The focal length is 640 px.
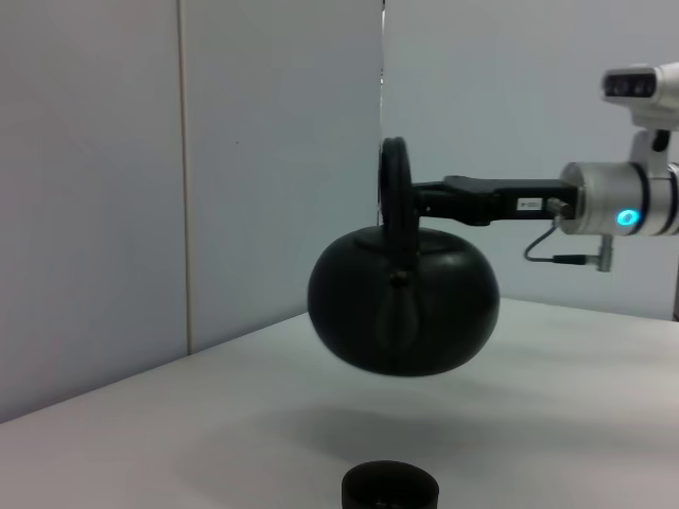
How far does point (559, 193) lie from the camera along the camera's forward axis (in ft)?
1.49

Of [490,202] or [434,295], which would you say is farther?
[490,202]

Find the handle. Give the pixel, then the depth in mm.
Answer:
(395, 191), 363 mm

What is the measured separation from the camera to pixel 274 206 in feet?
2.42

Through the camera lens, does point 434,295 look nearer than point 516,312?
Yes

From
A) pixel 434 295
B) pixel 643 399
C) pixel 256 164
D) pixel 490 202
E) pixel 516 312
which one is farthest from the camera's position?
pixel 516 312

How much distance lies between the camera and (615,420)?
494mm

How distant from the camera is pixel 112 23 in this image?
52.9cm

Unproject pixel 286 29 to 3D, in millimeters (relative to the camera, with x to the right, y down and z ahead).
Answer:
(-51, -254, 723)

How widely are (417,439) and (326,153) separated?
448 millimetres

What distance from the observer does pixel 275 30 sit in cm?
70.5

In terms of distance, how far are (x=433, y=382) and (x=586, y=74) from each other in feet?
1.53

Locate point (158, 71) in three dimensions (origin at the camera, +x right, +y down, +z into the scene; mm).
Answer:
(-153, -164, 574)

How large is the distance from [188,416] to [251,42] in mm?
388

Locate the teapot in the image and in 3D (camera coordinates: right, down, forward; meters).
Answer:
(403, 308), at (0.040, 0.029, 0.362)

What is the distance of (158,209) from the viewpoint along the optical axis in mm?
593

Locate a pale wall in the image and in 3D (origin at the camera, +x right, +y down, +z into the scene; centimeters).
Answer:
(213,159), at (-11.8, -9.8, 64.7)

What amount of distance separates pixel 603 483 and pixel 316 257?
48.5 cm

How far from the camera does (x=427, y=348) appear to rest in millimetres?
367

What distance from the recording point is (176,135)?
0.60 m
